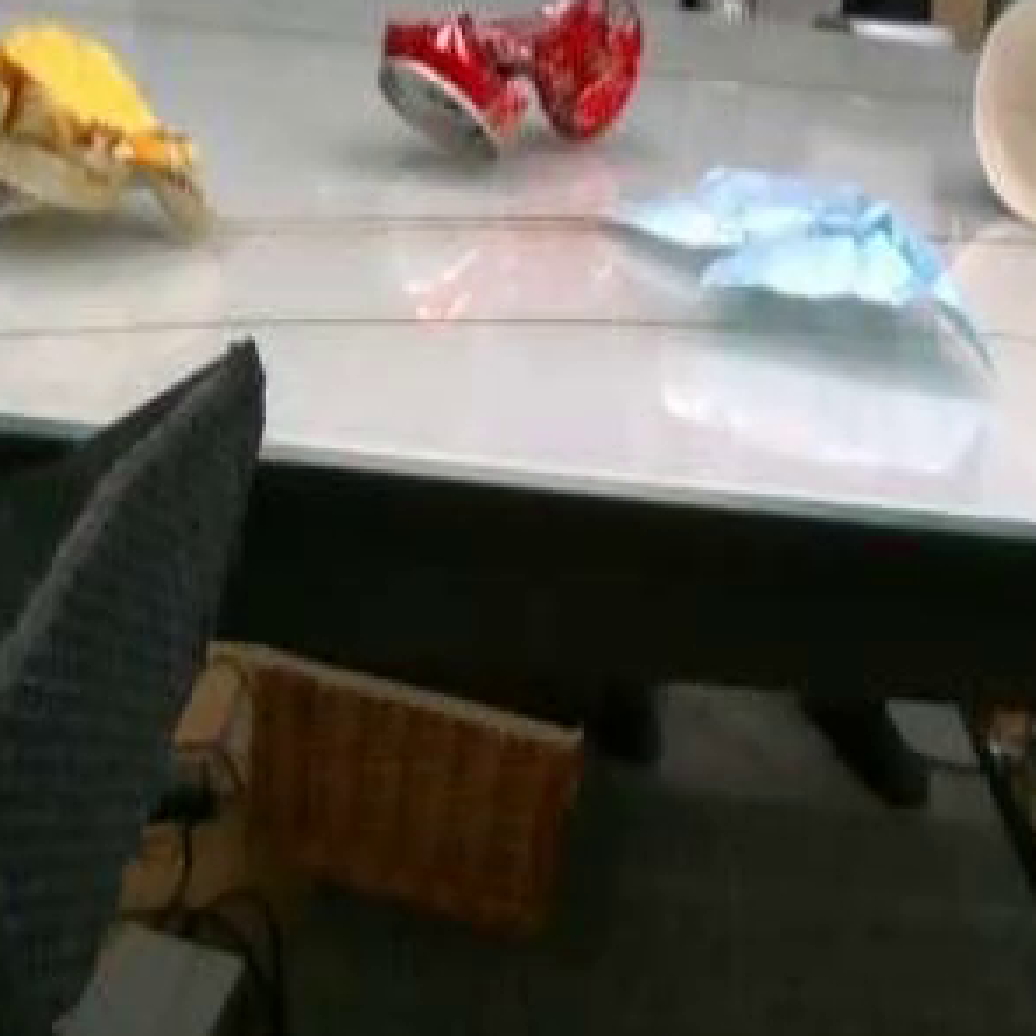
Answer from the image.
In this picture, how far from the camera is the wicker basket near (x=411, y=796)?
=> Close to 103.7 cm.
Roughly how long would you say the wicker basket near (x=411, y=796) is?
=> I'd guess 28.8 cm.
